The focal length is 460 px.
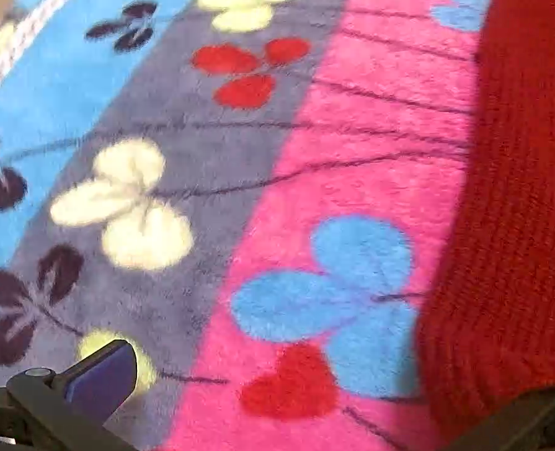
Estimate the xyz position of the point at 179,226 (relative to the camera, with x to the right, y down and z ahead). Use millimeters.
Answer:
(-41, 0, 191)

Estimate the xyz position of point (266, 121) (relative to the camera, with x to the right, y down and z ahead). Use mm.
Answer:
(-5, -49, 214)

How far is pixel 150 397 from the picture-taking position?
16.3cm

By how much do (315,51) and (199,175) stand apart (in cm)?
9.7

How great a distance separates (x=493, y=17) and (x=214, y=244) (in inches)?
8.05

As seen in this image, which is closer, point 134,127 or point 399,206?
point 399,206

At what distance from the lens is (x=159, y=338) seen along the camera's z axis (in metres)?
0.172

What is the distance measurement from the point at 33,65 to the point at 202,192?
16.8 centimetres

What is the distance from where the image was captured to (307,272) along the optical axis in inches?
7.01

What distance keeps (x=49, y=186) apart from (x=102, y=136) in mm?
37

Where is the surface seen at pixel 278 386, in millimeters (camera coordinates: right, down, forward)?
(0, 58, 162)

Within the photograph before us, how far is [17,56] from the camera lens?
0.270m

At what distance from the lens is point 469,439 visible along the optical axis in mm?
70

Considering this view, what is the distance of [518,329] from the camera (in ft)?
0.454

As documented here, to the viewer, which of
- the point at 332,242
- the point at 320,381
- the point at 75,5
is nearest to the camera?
the point at 320,381

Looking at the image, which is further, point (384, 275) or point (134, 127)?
point (134, 127)

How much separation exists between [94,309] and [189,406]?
5.7 centimetres

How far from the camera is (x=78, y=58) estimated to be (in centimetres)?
25.5

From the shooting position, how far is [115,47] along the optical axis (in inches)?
10.06

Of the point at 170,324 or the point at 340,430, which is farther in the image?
the point at 170,324

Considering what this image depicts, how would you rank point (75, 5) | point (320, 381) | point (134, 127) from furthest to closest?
point (75, 5)
point (134, 127)
point (320, 381)

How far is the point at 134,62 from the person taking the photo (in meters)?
0.245

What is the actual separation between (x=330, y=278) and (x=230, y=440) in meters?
0.072
